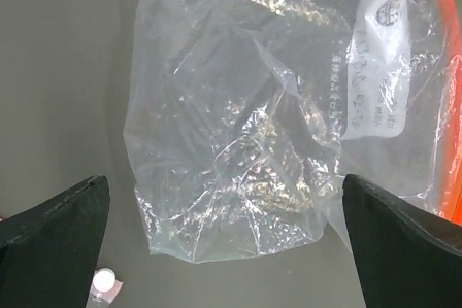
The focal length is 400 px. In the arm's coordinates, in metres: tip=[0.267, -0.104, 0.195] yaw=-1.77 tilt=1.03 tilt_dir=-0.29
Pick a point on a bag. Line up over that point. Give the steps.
Bag: at (237, 123)
Spot straight below the gripper: (192, 191)
Gap right in the picture ~ 0.037 m
Gap up in the picture ~ 0.056 m
Picture right, in the arm's axes = (cos(yaw), sin(yaw)) = (cos(-1.77), sin(-1.77)) = (-0.198, -0.980)
Picture up, in the arm's axes = (-sin(yaw), cos(yaw)) = (0.980, -0.198)
Move = gap right * picture right + gap up * picture up = 0.037 * (-0.198, -0.980) + 0.056 * (0.980, -0.198) = (0.048, -0.047) m
New position = tip + move = (0.267, -0.104) + (0.048, -0.047) = (0.315, -0.151) m
Length of the move = sqrt(0.048**2 + (-0.047)**2) = 0.067 m
Lined up already (within 0.02 m)? 0.067 >= 0.02, so no
